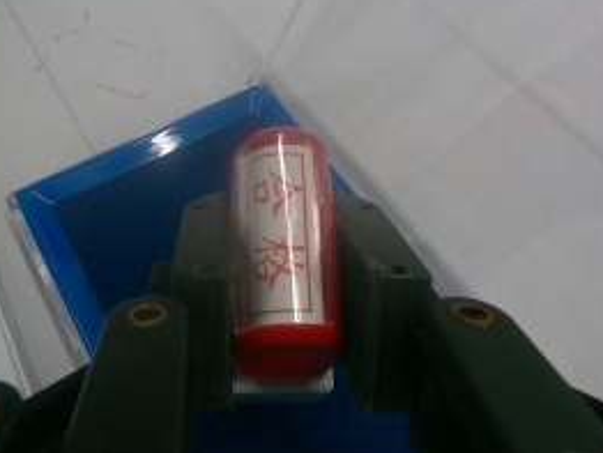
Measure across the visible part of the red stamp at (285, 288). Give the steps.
Actual size ≈ 4.7 cm
Endpoints: (282, 127), (288, 382)
Apparent size = √((288 − 282)² + (382 − 127)²) = 255 px
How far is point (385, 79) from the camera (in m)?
0.19
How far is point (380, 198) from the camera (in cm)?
16.3
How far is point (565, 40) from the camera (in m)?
0.20
